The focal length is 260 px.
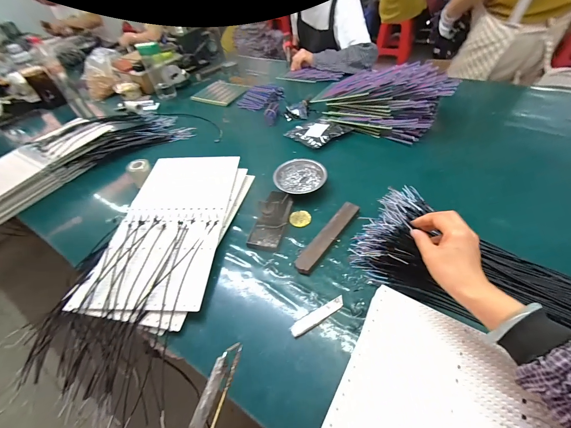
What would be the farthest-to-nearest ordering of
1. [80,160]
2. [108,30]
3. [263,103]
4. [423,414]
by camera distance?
[108,30] → [263,103] → [80,160] → [423,414]

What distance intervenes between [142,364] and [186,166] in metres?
0.467

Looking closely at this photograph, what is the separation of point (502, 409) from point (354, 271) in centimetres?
25.4

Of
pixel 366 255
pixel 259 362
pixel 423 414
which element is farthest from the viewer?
pixel 366 255

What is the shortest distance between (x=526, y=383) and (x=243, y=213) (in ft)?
1.753

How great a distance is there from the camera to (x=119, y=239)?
0.541 metres

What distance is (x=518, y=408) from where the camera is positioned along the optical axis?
0.307 metres

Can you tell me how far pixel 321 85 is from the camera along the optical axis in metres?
1.117

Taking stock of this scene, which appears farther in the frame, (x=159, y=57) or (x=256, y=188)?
(x=159, y=57)

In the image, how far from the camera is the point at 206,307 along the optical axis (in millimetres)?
457

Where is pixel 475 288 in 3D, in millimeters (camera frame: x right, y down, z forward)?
(234, 92, 317)

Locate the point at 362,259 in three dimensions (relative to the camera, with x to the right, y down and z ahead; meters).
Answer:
(0.147, 0.087, 0.486)

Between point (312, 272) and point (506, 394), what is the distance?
0.304 metres

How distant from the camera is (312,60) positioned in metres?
1.126

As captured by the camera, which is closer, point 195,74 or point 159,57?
point 159,57

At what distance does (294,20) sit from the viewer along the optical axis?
129.5 cm

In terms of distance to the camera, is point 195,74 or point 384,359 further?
point 195,74

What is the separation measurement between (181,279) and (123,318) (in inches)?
4.51

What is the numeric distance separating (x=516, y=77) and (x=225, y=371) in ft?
4.999

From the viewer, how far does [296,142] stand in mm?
793

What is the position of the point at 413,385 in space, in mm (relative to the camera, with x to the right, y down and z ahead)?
(166, 222, 332)

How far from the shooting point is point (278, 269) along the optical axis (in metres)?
0.506

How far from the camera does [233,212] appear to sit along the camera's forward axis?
2.003 ft
